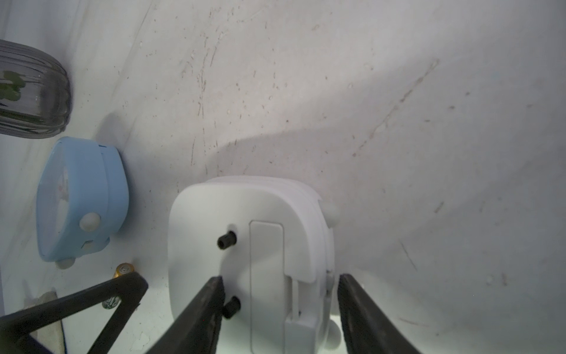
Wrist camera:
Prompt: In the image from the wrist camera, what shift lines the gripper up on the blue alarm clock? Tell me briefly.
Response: Just 0.156 m to the left and 0.002 m up.

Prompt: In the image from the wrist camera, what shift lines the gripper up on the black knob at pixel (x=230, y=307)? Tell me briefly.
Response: Just 0.023 m to the left and 0.006 m down.

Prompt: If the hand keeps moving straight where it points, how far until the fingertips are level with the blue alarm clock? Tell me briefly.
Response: Around 0.068 m forward.

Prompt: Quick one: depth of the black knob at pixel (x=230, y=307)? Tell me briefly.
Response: Roughly 0.092 m from the viewpoint.

